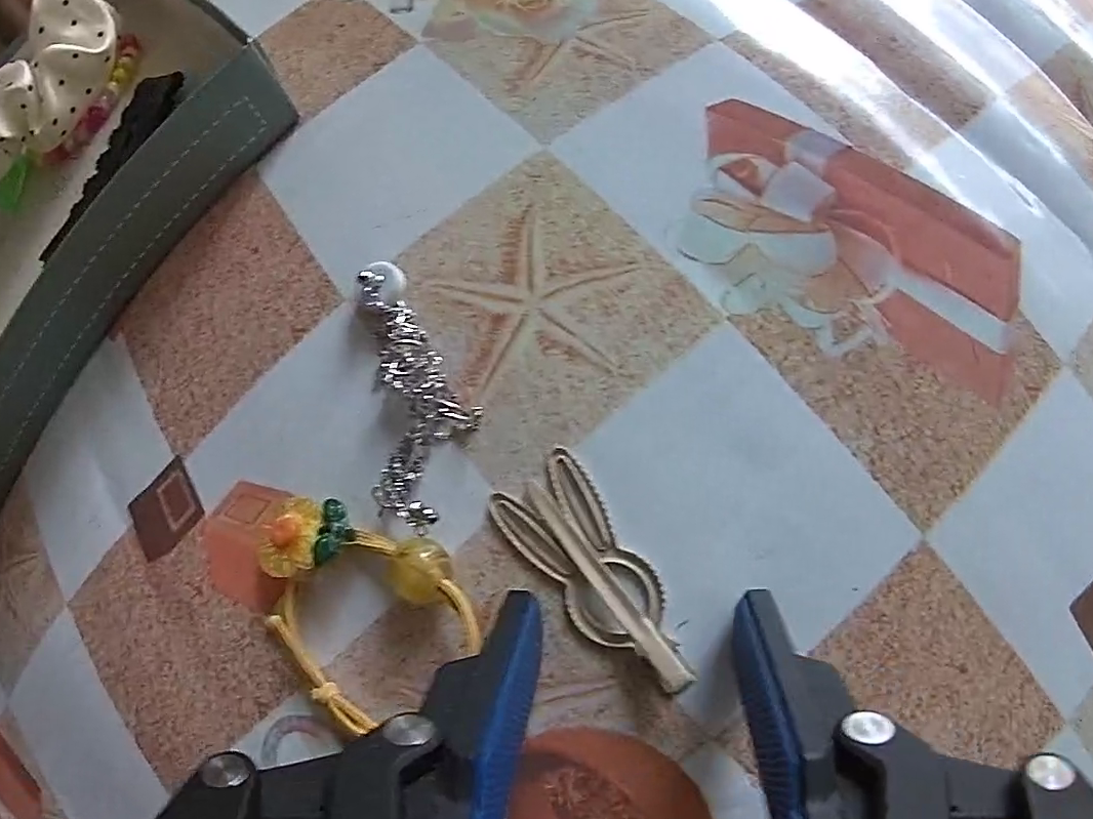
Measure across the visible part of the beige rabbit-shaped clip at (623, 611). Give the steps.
Real span ≈ 5.4 cm
Opposite edges: (529, 483), (681, 690)
Apparent span = √((681 − 529)² + (690 − 483)²) = 257 px
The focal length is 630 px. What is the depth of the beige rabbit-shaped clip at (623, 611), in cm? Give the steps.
Depth = focal length × real span ÷ apparent span = 630 × 5.4 ÷ 257 = 13.2 cm
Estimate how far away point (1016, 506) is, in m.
0.131
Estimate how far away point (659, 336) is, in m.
0.139
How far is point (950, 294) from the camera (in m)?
0.140
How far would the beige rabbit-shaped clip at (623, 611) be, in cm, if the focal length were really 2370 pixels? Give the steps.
Depth = focal length × real span ÷ apparent span = 2370 × 5.4 ÷ 257 = 49.8 cm
